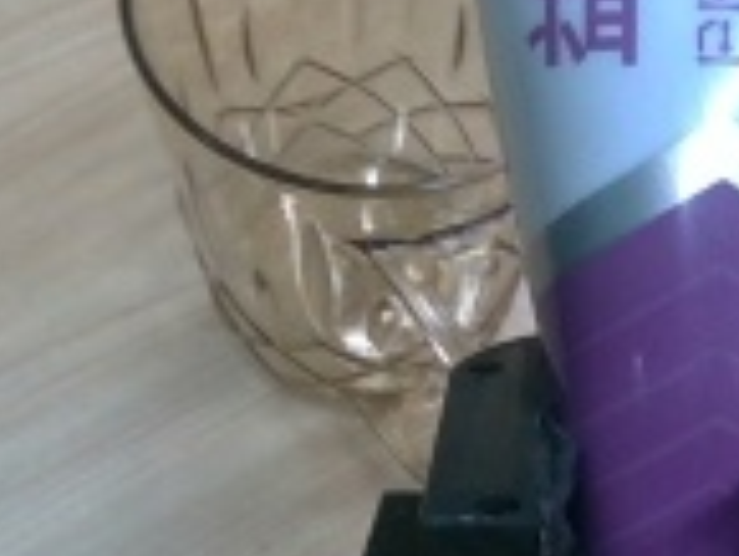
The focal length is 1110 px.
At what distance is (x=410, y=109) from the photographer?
27.7cm

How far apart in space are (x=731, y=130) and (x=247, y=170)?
0.344ft

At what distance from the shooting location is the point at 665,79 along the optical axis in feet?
0.26

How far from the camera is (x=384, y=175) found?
288mm

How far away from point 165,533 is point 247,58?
10.2 cm

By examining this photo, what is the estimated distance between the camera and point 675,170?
0.08 m

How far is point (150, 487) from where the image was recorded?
251 millimetres

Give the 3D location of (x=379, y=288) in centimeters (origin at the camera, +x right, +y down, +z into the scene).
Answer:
(0.2, 0.2, 20.0)

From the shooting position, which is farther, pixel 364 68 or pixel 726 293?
pixel 364 68

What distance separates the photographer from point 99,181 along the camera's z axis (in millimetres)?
288

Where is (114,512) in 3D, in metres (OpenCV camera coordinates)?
(-0.054, 0.051, 0.249)

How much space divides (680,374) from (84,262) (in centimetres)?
21.4

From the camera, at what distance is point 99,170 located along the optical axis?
289mm

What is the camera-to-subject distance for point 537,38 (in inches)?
3.27

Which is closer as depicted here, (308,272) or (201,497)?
(308,272)

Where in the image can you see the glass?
[323,94]

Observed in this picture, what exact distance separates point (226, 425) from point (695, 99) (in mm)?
192

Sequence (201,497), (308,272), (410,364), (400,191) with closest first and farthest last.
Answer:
(400,191)
(308,272)
(410,364)
(201,497)
